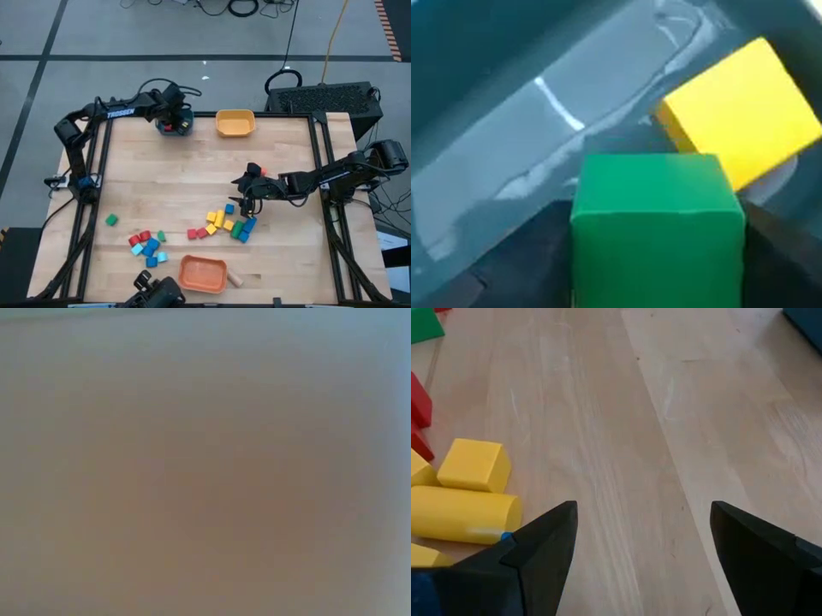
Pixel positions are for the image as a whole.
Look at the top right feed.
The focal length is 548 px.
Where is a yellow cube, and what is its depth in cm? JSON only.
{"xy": [742, 117], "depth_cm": 13.3}
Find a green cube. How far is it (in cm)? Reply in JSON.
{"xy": [659, 252], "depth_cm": 9.2}
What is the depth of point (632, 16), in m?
0.163
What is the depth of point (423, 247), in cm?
16.0
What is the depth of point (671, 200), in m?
0.094
